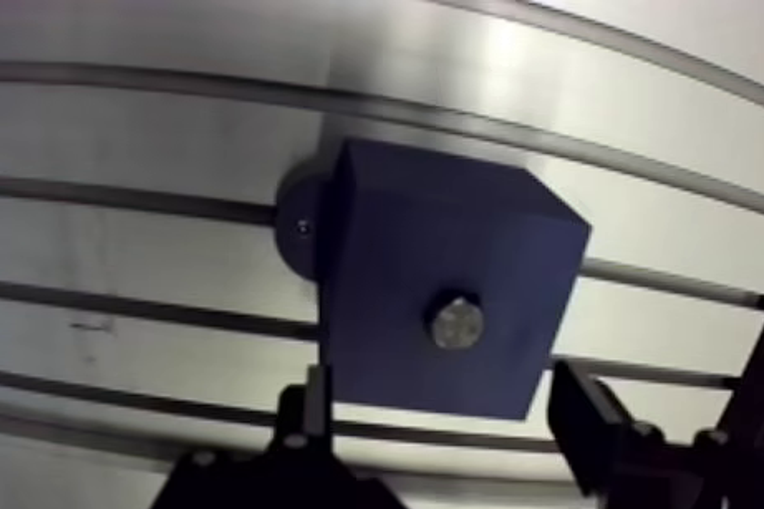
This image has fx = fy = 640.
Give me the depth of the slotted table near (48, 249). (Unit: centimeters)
The distance from the camera to the slotted table near (48, 249) is 25.7 centimeters.
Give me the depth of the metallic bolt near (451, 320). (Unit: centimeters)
The distance from the camera to the metallic bolt near (451, 320) is 19.4 centimeters.
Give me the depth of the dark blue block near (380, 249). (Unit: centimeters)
The distance from the camera to the dark blue block near (380, 249) is 18.8 centimeters.
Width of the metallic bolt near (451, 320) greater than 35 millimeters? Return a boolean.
False
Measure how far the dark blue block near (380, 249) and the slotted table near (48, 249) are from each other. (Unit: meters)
The distance of the dark blue block near (380, 249) from the slotted table near (48, 249) is about 0.154 meters.
